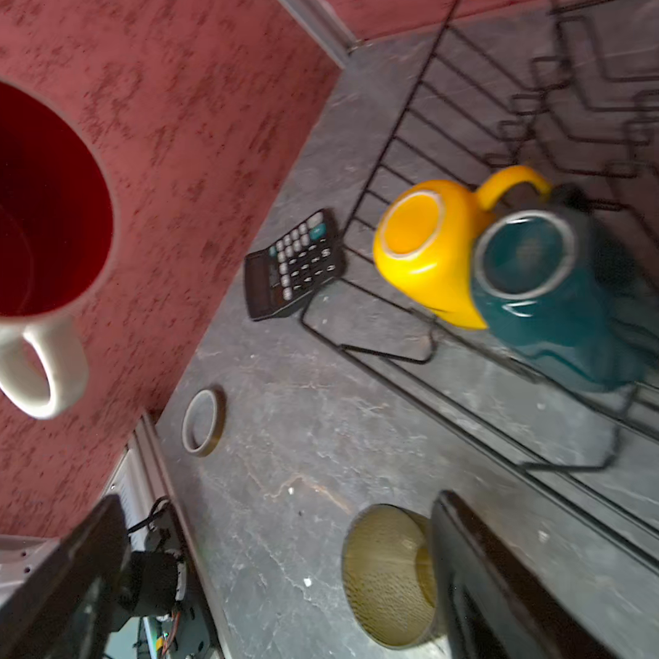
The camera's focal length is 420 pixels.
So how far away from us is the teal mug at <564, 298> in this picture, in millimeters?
About 195 mm.
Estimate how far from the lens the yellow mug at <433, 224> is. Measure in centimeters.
About 27.9 cm.
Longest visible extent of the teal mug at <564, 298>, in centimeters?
About 12.1 cm.
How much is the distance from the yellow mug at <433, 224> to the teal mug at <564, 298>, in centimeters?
About 9.9 cm.
